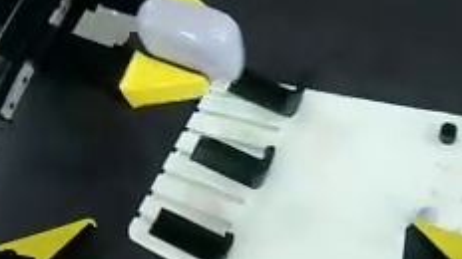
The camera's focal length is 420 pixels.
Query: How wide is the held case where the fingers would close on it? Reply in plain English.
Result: In reality, the held case is 0.029m wide.
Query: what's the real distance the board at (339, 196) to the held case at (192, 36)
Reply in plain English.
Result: The distance of the board from the held case is about 0.148m.
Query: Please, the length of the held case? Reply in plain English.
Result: The object referred to as the held case is roughly 0.054m long.
